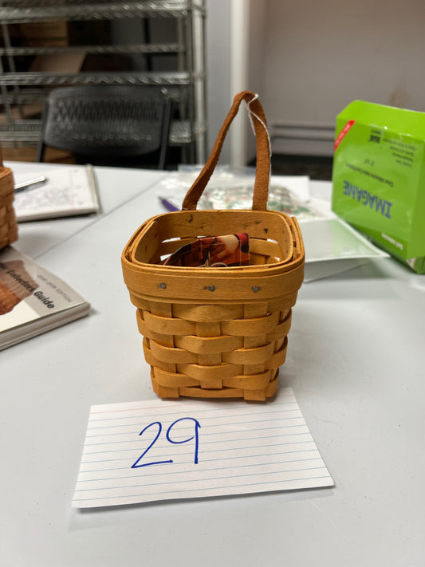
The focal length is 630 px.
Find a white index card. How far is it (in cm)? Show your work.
Pixel: (196, 450)
Edges: (81, 459), (313, 442)
Size in the image = √((313 − 81)² + (459 − 442)²) = 233 px
Real size ≈ 13.4 cm
Depth = focal length × real size ÷ size in the image = 630 × 13.4 ÷ 233 = 36.2 cm
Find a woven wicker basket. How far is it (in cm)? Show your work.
Pixel: (218, 301)
Edges: (201, 395), (246, 91)
Size in the image = √((246 − 201)² + (395 − 91)²) = 307 px
Real size ≈ 18.1 cm
Depth = focal length × real size ÷ size in the image = 630 × 18.1 ÷ 307 = 37.1 cm
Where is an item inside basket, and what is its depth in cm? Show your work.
Pixel: (213, 252)
Edges: (164, 261), (249, 247)
Size in the image = √((249 − 164)² + (261 − 247)²) = 86 px
Real size ≈ 5.8 cm
Depth = focal length × real size ÷ size in the image = 630 × 5.8 ÷ 86 = 42.5 cm
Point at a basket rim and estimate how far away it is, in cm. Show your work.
Pixel: (222, 269)
Edges: (123, 250), (303, 246)
Size in the image = √((303 − 123)² + (250 − 246)²) = 180 px
Real size ≈ 10.5 cm
Depth = focal length × real size ÷ size in the image = 630 × 10.5 ÷ 180 = 36.8 cm
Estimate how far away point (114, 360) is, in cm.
44.2
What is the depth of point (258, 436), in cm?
37.2
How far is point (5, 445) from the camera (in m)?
0.372
